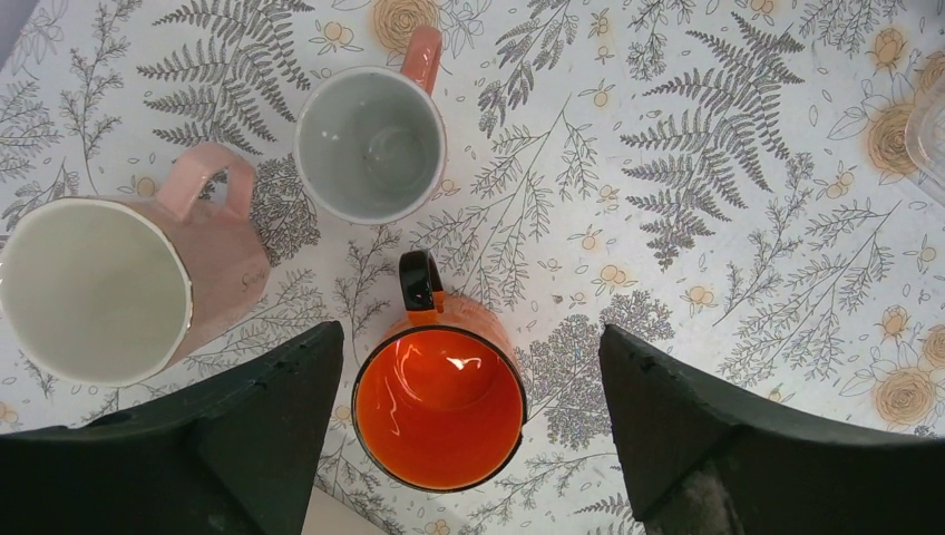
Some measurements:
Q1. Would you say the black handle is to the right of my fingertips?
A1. no

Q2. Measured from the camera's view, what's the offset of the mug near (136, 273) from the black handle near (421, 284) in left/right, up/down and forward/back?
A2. 13.5 cm left, then 0.6 cm up, then 1.1 cm back

